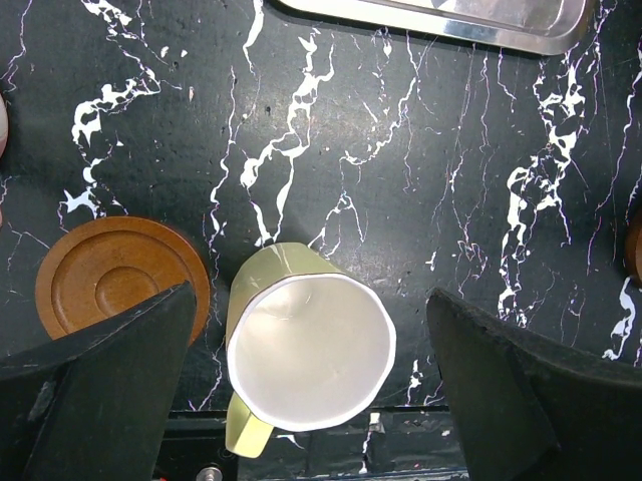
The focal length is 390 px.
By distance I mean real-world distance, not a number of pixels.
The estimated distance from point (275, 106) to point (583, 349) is 362 mm.
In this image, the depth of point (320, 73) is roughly 270 mm.
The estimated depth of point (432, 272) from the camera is 321 mm.
